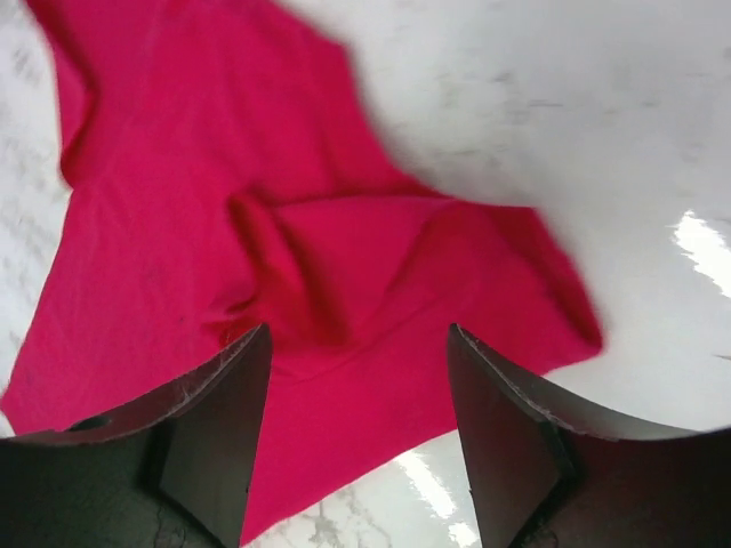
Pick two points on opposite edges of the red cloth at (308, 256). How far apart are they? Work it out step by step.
True size ≈ 31.4 cm
Edge pixels: (291, 512), (324, 39)
Apparent size = sqrt((324 - 291)^2 + (512 - 39)^2) = 474 px
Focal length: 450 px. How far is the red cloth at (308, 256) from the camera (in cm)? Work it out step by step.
Depth = focal length * true size / apparent size = 450 * 31.4 / 474 = 29.8 cm
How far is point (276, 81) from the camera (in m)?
0.258
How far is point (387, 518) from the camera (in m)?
0.282
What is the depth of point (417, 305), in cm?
23.1
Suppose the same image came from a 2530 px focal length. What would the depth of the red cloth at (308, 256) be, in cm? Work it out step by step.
Depth = focal length * true size / apparent size = 2530 * 31.4 / 474 = 167.6 cm
